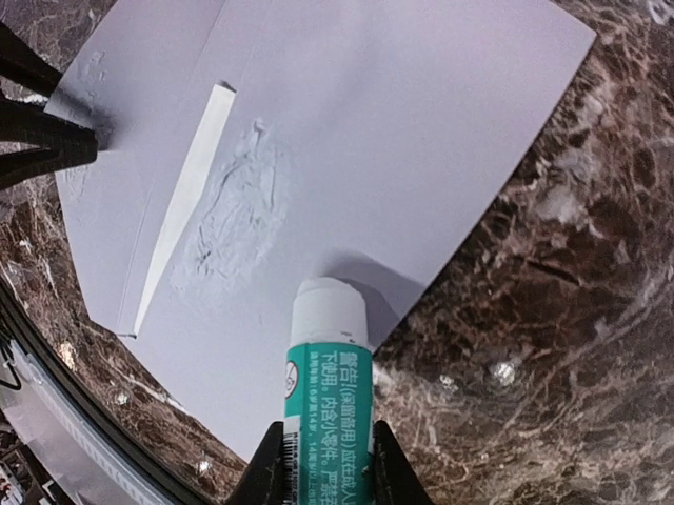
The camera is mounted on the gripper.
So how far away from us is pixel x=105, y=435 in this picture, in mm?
About 240 millimeters from the camera.
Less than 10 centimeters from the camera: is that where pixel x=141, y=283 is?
No
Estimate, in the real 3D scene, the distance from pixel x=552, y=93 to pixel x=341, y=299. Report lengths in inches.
Approximately 3.2 inches.
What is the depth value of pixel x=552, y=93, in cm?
The camera is 7.6 centimeters from pixel x=552, y=93.
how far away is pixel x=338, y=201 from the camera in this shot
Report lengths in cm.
10.8 centimeters.
